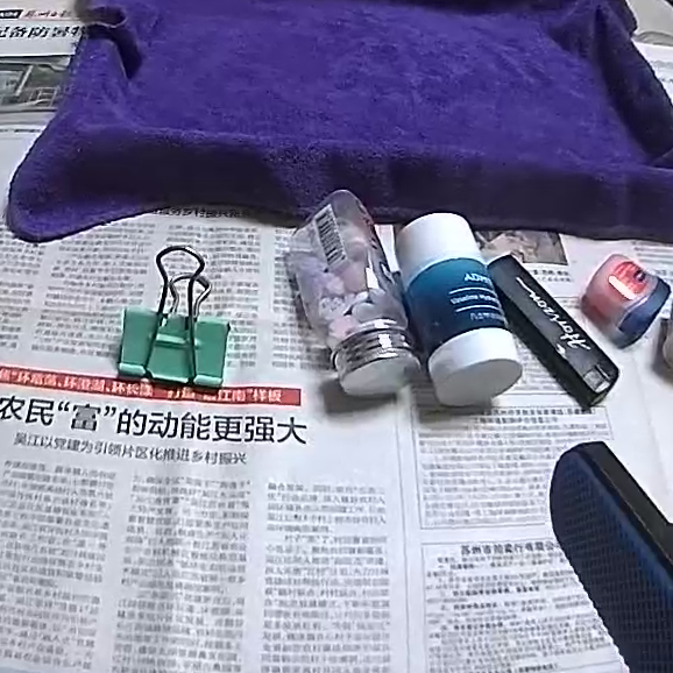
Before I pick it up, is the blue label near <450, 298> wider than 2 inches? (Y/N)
N
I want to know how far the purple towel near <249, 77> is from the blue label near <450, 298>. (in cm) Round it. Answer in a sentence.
The vector from the purple towel near <249, 77> to the blue label near <450, 298> has a length of 20 centimetres.
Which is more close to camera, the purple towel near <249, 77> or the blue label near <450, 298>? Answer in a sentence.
Between the purple towel near <249, 77> and the blue label near <450, 298>, the one that comes first in depth is the blue label.
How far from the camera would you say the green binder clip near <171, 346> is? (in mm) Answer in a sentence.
The green binder clip near <171, 346> is at a depth of 281 millimetres.
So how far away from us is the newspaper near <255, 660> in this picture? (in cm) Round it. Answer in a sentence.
The distance between the lens and the newspaper near <255, 660> is 20 centimetres.
